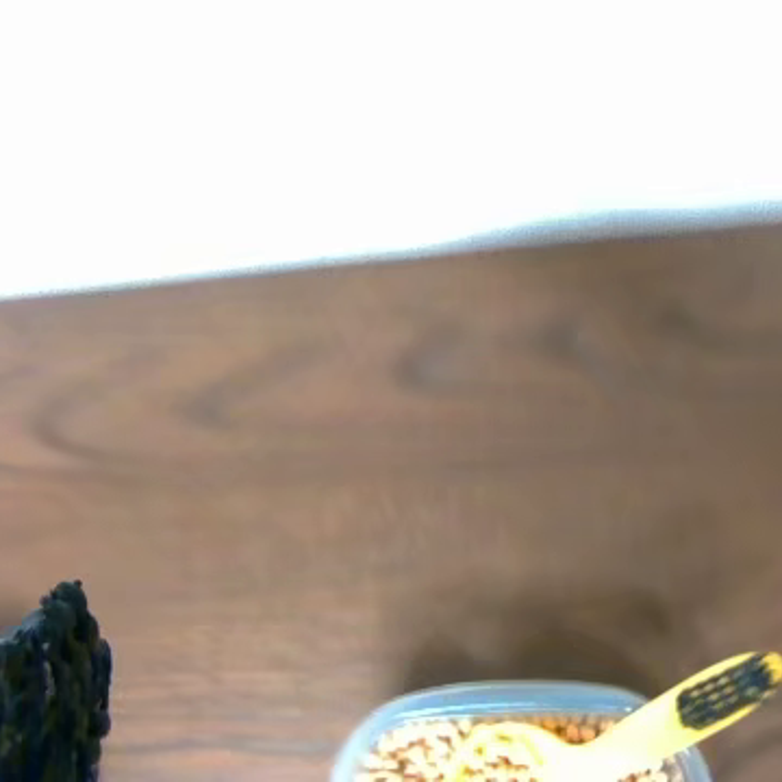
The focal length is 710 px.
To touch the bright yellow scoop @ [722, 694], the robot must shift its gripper twelve centimetres right, seventeen centimetres down and fourteen centimetres forward.
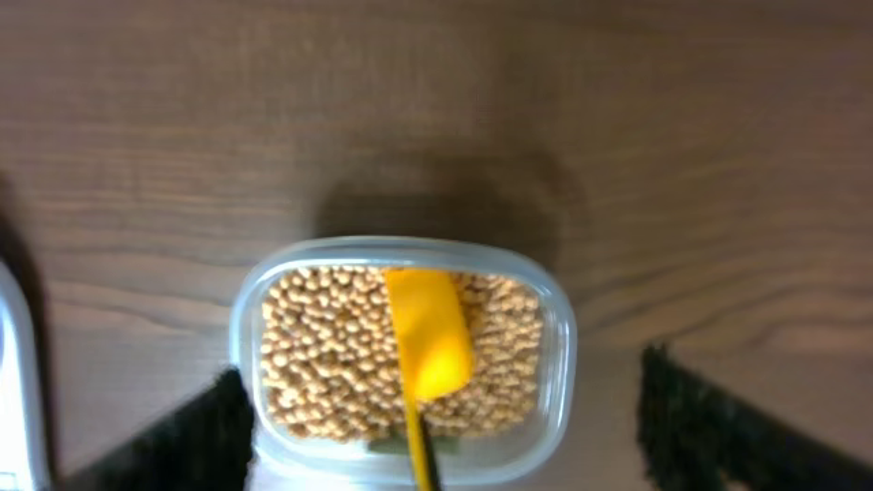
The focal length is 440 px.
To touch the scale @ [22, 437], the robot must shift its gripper twenty-five centimetres left, fifteen centimetres down and twelve centimetres forward.
